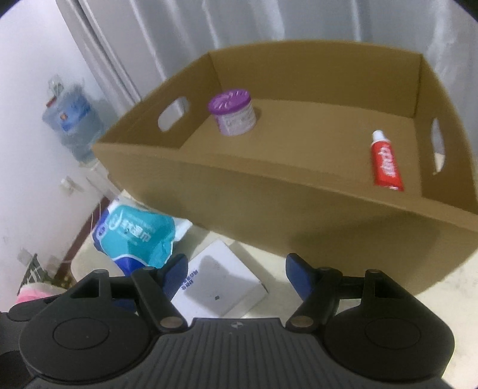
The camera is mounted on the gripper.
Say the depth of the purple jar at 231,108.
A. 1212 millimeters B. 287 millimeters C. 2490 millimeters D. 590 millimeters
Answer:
B
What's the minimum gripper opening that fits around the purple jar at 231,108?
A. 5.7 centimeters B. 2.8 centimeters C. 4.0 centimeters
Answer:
A
